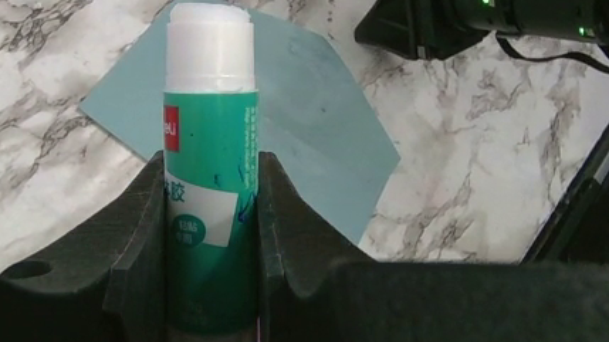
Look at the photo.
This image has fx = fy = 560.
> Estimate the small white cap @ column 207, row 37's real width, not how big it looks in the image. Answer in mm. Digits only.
17
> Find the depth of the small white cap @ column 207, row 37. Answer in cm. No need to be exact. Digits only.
10
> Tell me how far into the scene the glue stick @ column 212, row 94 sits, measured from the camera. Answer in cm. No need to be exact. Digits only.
10
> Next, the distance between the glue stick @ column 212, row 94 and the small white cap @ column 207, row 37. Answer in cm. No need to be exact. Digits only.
1
